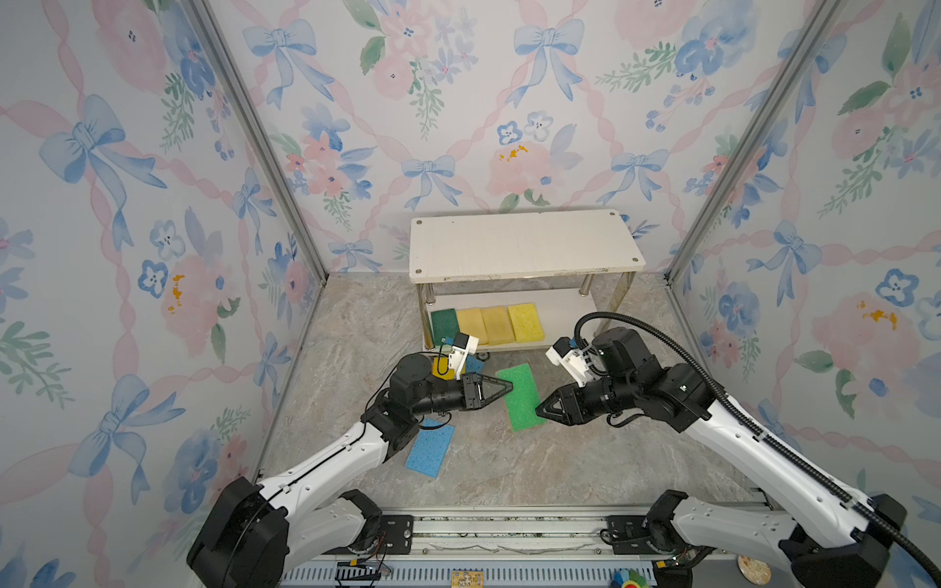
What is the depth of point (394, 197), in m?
1.05
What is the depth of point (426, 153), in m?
0.95
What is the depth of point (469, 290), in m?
1.20
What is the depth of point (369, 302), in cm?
115.9
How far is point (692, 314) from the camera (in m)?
1.18
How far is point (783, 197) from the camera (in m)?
0.83
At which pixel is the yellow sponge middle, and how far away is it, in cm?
(499, 330), 99.0 cm
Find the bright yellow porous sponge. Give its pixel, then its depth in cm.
(527, 326), 100.3 cm
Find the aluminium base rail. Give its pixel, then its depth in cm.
(511, 549), 74.2 cm
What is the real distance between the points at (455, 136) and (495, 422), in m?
0.72
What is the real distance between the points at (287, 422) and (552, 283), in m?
0.87
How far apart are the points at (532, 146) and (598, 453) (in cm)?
77.5
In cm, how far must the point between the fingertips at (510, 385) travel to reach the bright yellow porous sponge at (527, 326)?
32.2
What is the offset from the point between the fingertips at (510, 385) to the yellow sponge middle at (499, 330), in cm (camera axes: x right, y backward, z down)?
-0.5, -28.3, -9.3
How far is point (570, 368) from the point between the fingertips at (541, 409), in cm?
10.7
